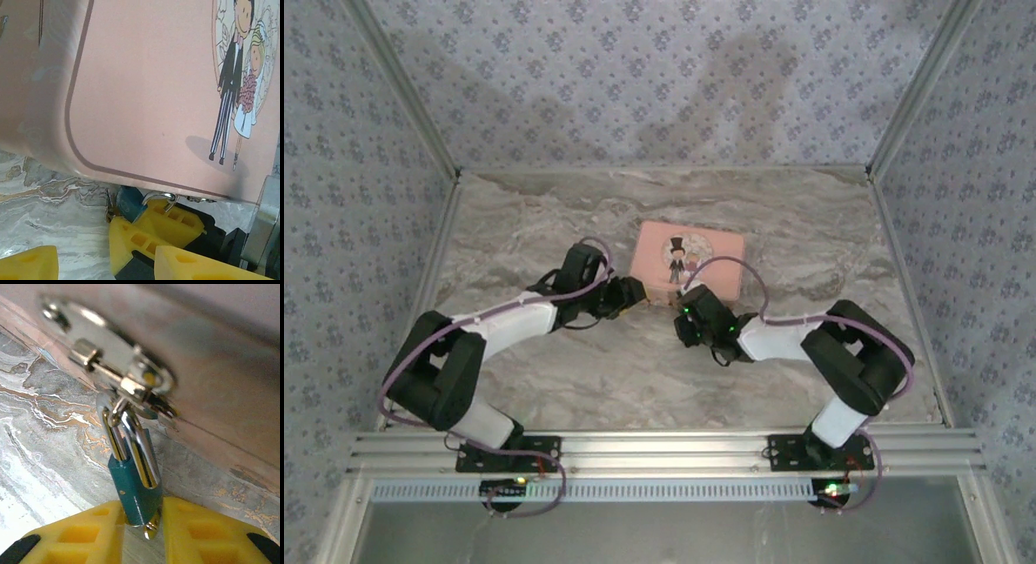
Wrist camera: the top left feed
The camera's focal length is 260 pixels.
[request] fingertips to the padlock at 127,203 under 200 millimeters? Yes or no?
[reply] Yes.
